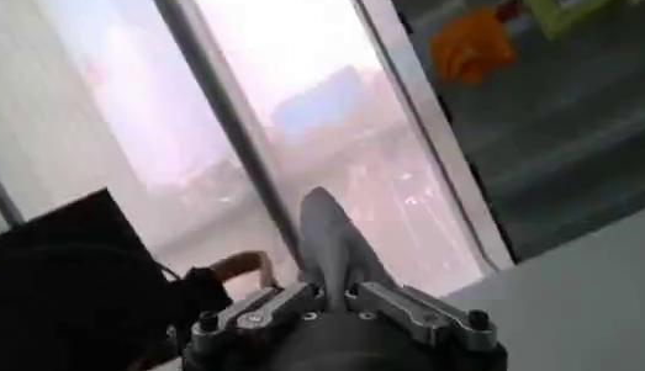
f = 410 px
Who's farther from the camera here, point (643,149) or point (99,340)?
Point (643,149)
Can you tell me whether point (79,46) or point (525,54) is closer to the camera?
Point (525,54)
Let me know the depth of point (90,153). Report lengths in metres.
Around 1.85 metres
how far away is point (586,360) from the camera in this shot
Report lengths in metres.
Around 0.41 metres
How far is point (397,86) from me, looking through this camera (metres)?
Around 1.55 metres
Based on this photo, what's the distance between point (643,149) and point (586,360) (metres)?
Around 1.31 metres
